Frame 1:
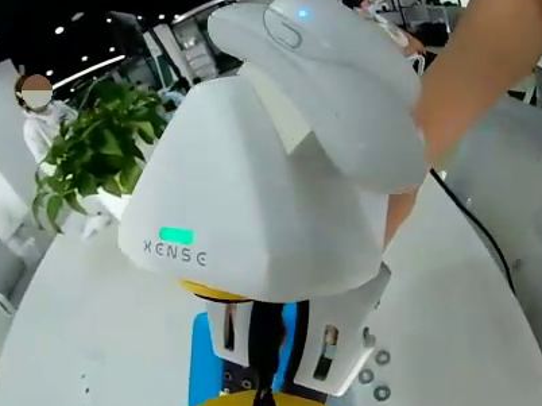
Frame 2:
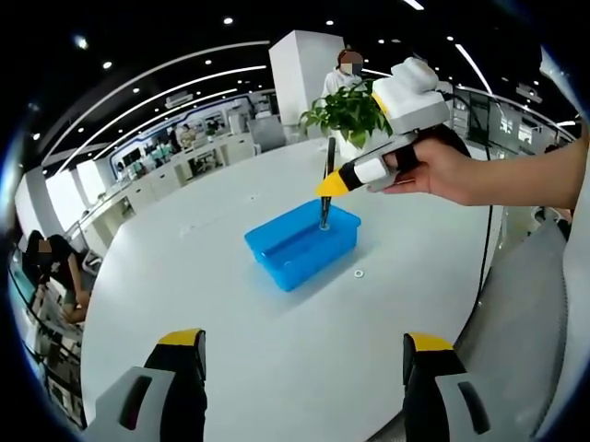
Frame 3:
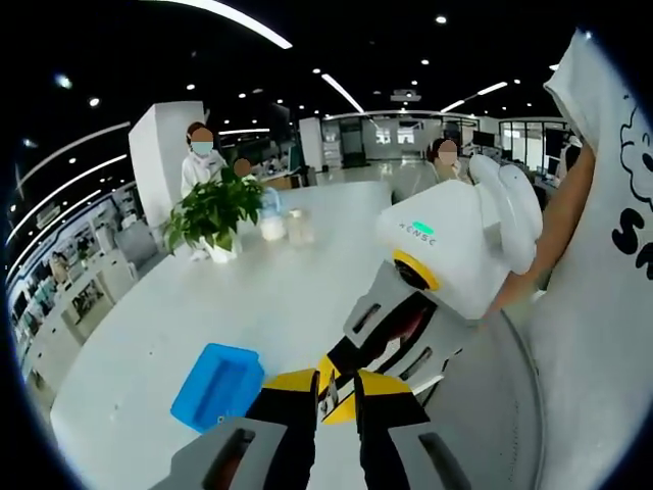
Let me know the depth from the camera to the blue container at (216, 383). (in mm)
317 mm.
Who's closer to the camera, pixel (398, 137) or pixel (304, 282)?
Pixel (304, 282).
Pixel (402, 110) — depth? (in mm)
4335 mm.
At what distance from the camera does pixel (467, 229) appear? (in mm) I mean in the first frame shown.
300 mm.
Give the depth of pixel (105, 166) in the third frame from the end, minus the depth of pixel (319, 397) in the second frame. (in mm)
358 mm.
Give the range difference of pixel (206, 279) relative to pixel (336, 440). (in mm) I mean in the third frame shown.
414 mm.
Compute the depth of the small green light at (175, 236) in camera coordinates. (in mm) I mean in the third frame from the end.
58 mm.
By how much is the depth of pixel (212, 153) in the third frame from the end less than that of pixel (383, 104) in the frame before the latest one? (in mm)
97 mm.
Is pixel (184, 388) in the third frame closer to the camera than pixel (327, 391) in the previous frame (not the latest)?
No.
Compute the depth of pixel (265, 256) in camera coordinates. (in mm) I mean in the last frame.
723 mm.
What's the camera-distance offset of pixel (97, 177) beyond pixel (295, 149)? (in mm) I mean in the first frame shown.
468 mm.
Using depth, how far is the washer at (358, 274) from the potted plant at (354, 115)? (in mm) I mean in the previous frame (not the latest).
518 mm.
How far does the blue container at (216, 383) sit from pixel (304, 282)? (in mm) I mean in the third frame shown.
339 mm.
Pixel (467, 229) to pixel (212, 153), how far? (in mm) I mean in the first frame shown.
356 mm.
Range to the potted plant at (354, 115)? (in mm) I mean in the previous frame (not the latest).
530 mm.
